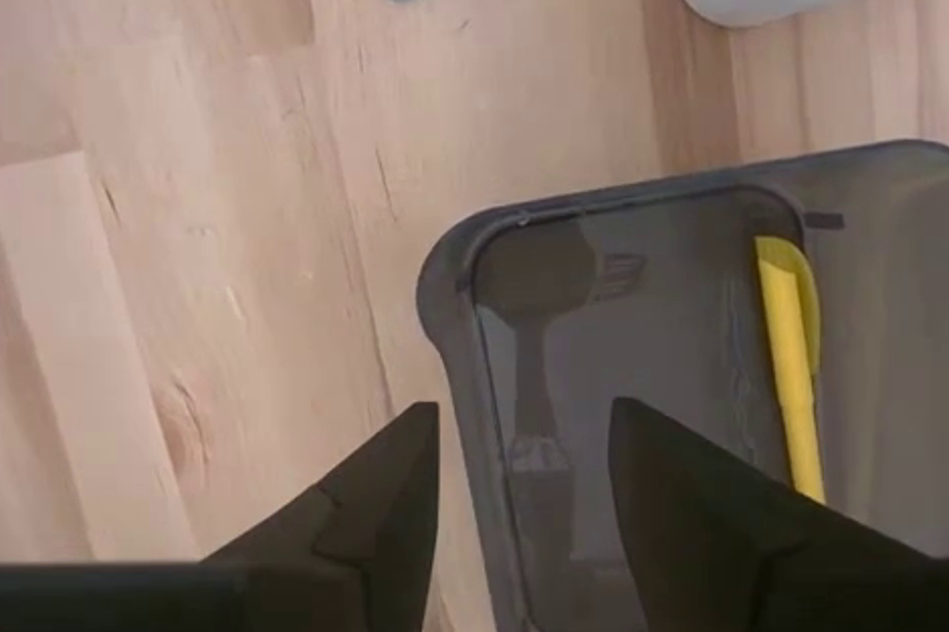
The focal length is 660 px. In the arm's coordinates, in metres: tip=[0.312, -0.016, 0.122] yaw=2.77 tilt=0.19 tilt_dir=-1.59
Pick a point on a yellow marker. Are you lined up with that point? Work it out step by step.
Yellow marker: pixel (788, 289)
Spot straight below the gripper: (520, 300)
Gap right in the picture: about 0.091 m
Gap up in the picture: about 0.006 m
Picture right, in the arm's axes = (cos(yaw), sin(yaw)) = (cos(2.77), sin(2.77)) = (-0.932, 0.363)
Picture up, in the arm's axes = (-sin(yaw), cos(yaw)) = (-0.363, -0.932)
Move = gap right * picture right + gap up * picture up = 0.091 * (-0.932, 0.363) + 0.006 * (-0.363, -0.932) = (-0.087, 0.027) m
Goal = tip + move = (0.312, -0.016) + (-0.087, 0.027) = (0.225, 0.011) m
Distance to move = sqrt((-0.087)^2 + 0.027^2) = 0.091 m
Lined up (within 0.02 m)? 0.091 >= 0.02, so no
